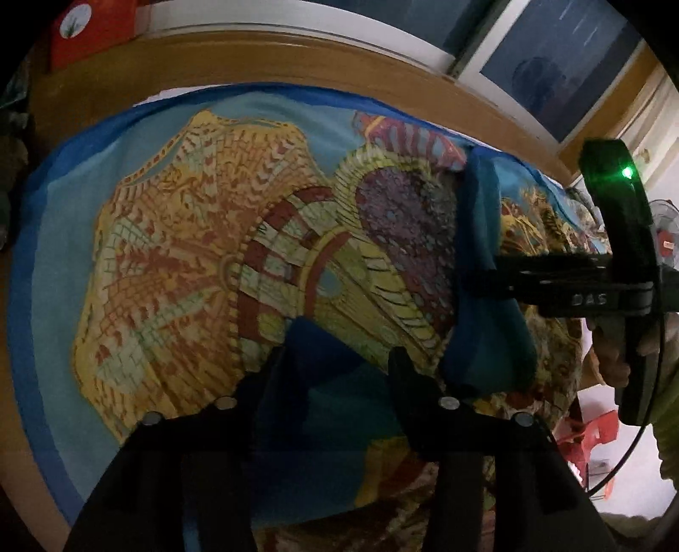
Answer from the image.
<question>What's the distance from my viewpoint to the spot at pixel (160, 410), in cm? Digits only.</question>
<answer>9.2</answer>
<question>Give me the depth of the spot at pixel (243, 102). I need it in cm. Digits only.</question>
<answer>18.2</answer>
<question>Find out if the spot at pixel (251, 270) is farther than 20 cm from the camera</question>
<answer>no</answer>
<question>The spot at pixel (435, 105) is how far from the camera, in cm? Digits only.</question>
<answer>32.2</answer>
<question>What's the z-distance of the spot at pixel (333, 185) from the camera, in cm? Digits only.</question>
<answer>18.5</answer>
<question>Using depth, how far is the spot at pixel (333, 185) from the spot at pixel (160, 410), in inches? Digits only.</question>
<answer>7.2</answer>
